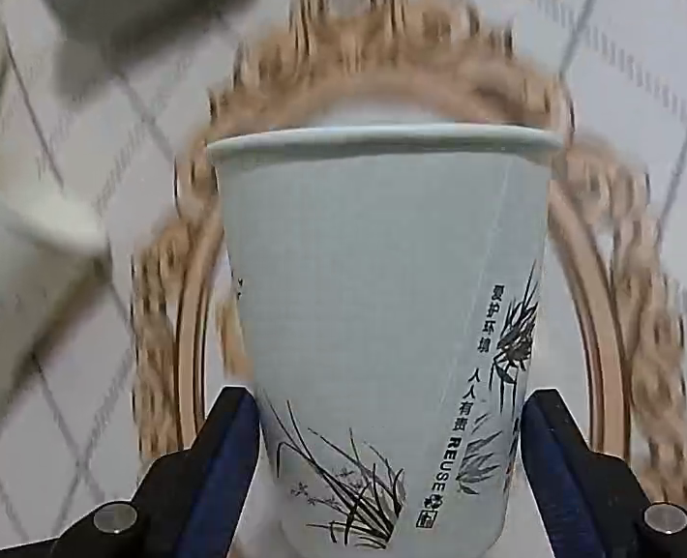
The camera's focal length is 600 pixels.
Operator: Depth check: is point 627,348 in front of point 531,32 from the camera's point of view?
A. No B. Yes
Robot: B. Yes
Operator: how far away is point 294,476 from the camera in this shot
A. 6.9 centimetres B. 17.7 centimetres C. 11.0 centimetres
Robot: C. 11.0 centimetres
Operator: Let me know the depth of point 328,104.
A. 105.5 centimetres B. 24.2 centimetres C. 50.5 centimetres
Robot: B. 24.2 centimetres
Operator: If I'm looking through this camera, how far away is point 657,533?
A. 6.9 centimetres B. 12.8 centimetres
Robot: A. 6.9 centimetres
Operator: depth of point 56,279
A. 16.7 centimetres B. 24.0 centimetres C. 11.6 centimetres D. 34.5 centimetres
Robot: B. 24.0 centimetres
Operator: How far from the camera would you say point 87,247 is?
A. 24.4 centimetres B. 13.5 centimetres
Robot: A. 24.4 centimetres
